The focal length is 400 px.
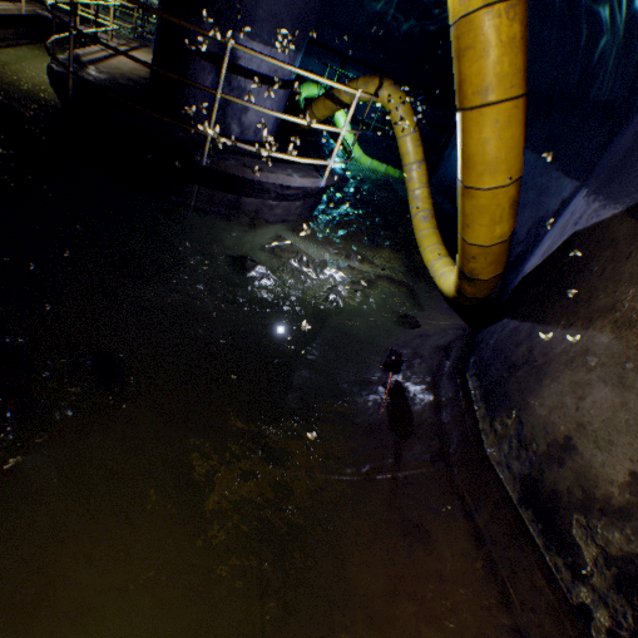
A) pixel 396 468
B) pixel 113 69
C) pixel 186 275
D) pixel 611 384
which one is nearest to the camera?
pixel 611 384

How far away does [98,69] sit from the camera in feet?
21.3

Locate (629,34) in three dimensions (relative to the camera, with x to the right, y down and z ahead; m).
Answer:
(3.78, -3.48, 5.25)

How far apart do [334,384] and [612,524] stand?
7.00 feet

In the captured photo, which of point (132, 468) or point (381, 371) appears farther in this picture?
point (381, 371)

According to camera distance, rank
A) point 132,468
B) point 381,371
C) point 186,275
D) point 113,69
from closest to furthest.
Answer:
1. point 132,468
2. point 381,371
3. point 186,275
4. point 113,69

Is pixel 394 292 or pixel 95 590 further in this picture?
pixel 394 292

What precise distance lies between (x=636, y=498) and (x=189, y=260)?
4246mm

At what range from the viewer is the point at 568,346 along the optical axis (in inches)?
99.8

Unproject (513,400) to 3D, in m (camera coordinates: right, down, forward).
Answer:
(1.31, 0.56, 2.83)

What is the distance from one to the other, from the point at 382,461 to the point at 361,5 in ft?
44.8

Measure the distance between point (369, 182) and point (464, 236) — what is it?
25.1 ft

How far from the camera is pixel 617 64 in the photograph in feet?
18.3

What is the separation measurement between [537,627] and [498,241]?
98.1 inches

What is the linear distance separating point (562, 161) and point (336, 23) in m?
9.38

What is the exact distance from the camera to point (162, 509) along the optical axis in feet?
7.77

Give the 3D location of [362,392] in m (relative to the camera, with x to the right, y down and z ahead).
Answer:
(0.39, 0.68, 3.69)

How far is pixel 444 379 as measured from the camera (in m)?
3.76

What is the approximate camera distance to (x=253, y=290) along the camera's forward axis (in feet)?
14.7

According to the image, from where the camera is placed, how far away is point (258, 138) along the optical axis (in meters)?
6.49

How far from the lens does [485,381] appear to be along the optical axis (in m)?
3.27

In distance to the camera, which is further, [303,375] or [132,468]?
[303,375]

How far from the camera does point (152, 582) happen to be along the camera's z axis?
6.75ft
